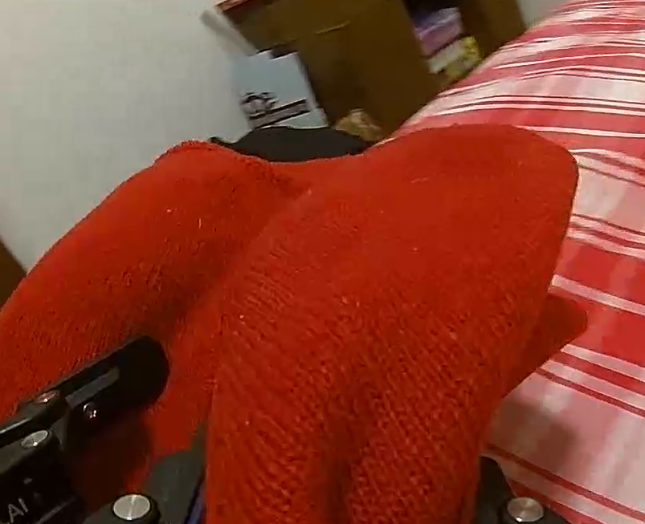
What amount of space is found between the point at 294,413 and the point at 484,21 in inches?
84.82

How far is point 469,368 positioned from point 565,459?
143 millimetres

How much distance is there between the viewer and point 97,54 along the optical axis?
152.2cm

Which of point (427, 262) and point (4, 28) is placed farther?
point (4, 28)

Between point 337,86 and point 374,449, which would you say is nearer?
point 374,449

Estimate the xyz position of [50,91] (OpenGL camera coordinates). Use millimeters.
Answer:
(-939, 600, -1456)

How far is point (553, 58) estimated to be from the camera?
1.560 feet

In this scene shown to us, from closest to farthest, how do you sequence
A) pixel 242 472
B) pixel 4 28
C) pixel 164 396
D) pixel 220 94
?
pixel 242 472
pixel 164 396
pixel 4 28
pixel 220 94

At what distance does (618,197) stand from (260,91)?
1.692 metres

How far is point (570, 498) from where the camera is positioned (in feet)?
0.535

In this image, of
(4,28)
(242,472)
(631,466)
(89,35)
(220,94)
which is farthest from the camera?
(220,94)

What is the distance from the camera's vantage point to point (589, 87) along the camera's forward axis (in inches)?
15.40

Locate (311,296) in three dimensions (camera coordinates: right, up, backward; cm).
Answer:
(-0.2, -0.6, -9.1)

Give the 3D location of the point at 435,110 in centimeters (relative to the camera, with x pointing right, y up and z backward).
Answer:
(12.1, 16.3, -50.3)

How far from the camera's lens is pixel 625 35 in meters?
0.458

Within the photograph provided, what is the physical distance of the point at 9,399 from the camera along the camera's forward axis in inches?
4.70

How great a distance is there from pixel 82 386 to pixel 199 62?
1.866m

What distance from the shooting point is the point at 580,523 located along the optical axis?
15.3 cm

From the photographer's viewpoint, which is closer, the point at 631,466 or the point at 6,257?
the point at 631,466

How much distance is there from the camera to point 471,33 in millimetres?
1908

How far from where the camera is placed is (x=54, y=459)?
0.299 ft

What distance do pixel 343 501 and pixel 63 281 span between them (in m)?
0.121

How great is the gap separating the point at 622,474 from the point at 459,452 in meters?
0.145
